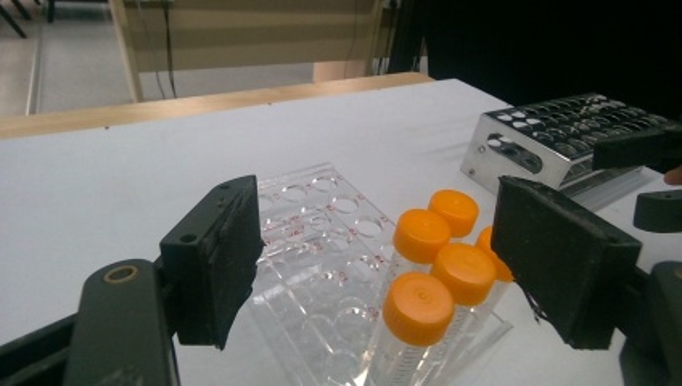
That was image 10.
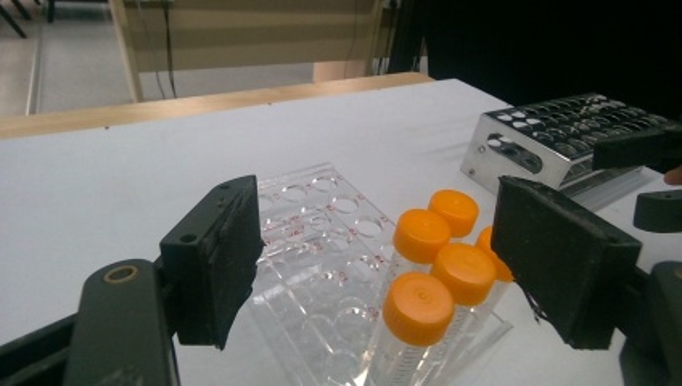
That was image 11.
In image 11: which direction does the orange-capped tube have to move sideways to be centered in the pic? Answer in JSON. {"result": "left"}
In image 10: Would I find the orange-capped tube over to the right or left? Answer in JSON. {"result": "right"}
